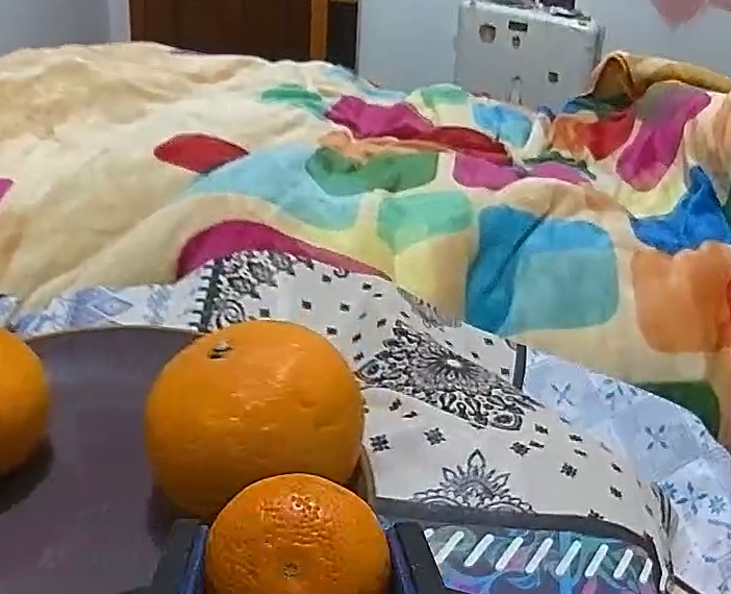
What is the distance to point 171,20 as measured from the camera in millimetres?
2475

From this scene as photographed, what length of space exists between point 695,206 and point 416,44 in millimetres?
1487

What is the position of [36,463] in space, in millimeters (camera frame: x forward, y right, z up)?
(205, -118, -58)

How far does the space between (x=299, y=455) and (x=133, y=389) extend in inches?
4.12

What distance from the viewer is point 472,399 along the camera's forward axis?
0.276 m

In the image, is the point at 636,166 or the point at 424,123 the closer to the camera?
the point at 636,166

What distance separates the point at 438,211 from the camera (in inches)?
20.02

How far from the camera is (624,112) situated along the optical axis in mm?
906

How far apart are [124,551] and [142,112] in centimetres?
64.8

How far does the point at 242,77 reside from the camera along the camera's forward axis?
0.858 metres

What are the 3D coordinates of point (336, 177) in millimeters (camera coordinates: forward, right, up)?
(586, -25, 110)

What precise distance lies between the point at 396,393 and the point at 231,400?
11.1 centimetres

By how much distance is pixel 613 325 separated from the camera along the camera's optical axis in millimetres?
433

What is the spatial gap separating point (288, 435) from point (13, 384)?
9.8 cm

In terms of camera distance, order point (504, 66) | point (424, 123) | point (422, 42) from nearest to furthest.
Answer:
point (424, 123), point (504, 66), point (422, 42)

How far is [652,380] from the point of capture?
41.0cm

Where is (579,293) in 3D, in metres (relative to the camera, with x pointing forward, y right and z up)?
(0.457, 0.157, 0.006)

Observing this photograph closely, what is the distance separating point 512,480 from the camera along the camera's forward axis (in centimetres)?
21.6

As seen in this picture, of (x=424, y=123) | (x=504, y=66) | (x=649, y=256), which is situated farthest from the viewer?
(x=504, y=66)

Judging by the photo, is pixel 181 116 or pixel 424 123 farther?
pixel 424 123

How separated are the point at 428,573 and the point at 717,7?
213.1 centimetres

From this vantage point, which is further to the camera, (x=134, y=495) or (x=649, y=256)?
(x=649, y=256)

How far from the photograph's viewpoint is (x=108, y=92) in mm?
713
